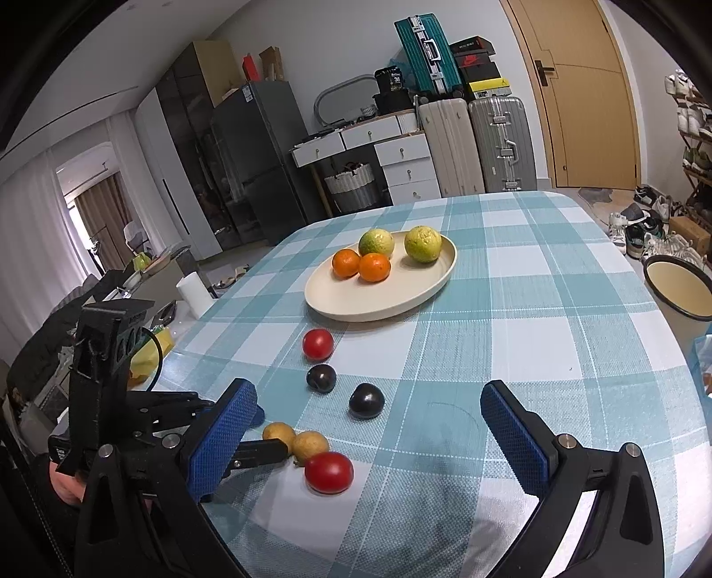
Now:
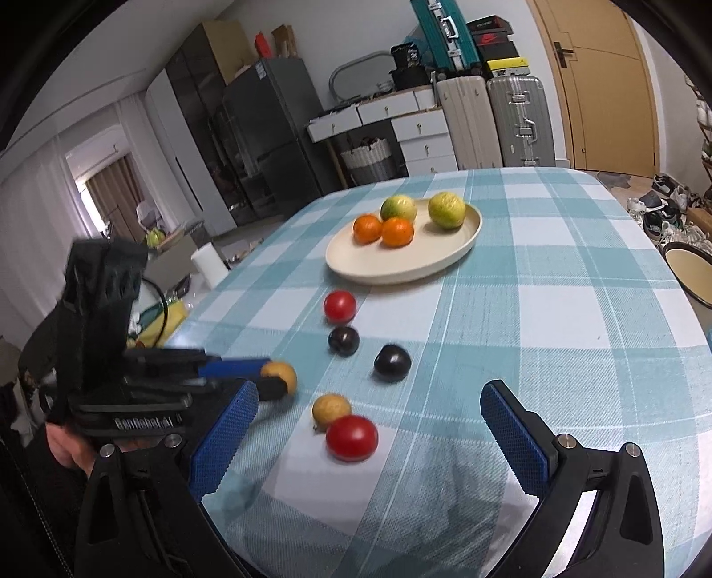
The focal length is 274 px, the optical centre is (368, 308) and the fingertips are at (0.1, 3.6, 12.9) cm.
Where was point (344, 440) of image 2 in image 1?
[321, 475]
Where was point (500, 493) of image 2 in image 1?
[472, 521]
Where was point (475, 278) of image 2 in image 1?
[449, 313]
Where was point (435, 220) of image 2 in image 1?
[411, 254]
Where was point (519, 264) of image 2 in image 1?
[494, 297]
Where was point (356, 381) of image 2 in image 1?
[333, 419]
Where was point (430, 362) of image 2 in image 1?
[403, 400]
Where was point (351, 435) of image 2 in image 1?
[328, 470]
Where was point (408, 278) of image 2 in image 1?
[384, 316]
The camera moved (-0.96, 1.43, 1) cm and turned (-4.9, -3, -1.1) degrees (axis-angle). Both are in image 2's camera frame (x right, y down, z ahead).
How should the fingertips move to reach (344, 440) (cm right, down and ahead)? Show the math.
Same point in image 1: (321, 475)
Lens distortion: too large to triangulate
Depth ≈ 15.0 cm
Right of the camera ≈ -1.5 cm
Down from the camera ≈ 8.0 cm
From the fingertips = (right, down, depth) − fingertips = (-1.5, 8.0, 15.0) − (0.1, 3.6, 12.9) = (-1.6, 4.4, 2.1) cm
If I closed now, would that point be between the fingertips? no
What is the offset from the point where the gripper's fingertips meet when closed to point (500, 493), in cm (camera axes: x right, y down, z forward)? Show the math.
Same point in image 1: (472, 521)
Lens distortion: too large to triangulate
Depth ≈ 11.5 cm
Right of the camera ≈ 7.5 cm
Down from the camera ≈ 10.5 cm
From the fingertips = (right, down, depth) − fingertips = (7.5, 10.5, 11.5) − (0.1, 3.6, 12.9) = (7.4, 6.9, -1.4) cm
If I closed now, would that point be between the fingertips? no
